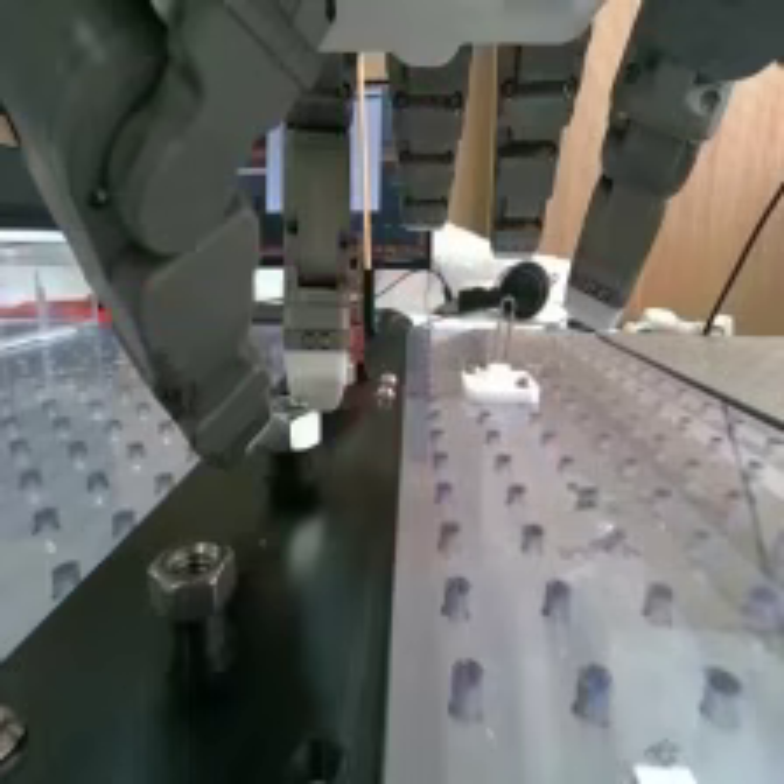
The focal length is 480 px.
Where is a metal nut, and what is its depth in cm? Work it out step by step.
Pixel: (190, 582)
Endpoints: (152, 582), (236, 582)
Size in pixels = 236 - 152 = 84 px
Real size ≈ 1.3 cm
Depth = focal length * real size / size in pixels = 480 * 1.3 / 84 = 7.4 cm
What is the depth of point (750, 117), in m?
2.571
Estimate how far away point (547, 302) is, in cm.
113.6
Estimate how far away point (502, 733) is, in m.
0.083
